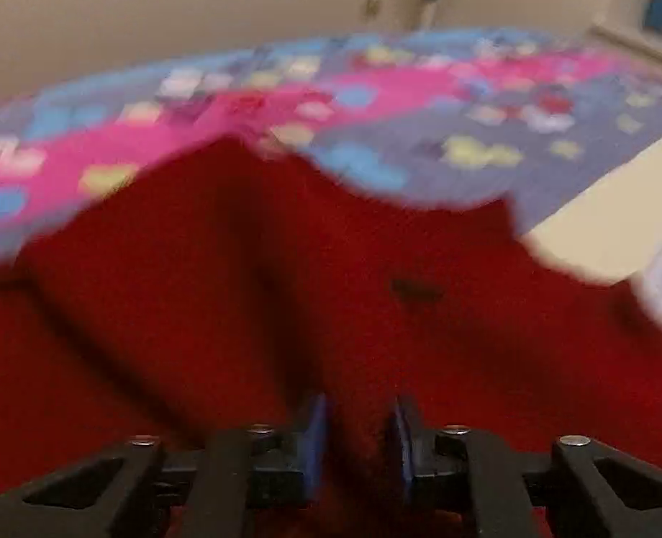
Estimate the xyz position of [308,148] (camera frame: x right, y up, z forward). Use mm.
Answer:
(-19, 98, 436)

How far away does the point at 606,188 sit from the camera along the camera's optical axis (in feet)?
1.514

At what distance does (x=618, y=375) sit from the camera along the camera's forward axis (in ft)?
0.749

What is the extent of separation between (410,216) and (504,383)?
0.140m

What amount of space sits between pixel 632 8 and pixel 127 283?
225.5 centimetres

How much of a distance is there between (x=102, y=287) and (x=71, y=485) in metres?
0.140

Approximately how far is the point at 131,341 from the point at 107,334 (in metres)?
0.010

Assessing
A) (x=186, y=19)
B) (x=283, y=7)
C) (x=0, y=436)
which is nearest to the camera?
(x=0, y=436)

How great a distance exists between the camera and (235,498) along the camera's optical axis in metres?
0.072

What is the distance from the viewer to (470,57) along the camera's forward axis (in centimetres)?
80.3

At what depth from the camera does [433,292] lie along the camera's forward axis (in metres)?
0.261

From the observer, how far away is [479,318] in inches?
9.83

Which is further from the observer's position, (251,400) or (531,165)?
(531,165)

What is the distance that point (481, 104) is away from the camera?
0.605m

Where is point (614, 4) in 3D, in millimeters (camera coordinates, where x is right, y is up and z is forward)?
(995, 953, 1567)

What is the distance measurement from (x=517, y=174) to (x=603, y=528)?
43.0 centimetres

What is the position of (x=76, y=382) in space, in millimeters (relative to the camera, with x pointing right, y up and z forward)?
(-94, -41, 180)

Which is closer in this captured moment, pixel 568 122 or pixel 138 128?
pixel 138 128

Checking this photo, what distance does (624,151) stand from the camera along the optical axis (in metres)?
0.564

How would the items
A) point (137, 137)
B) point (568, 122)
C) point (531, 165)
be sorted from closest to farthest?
point (137, 137) → point (531, 165) → point (568, 122)

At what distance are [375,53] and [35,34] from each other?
92.3 centimetres

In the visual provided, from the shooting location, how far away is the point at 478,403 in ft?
0.630

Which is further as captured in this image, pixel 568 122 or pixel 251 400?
pixel 568 122
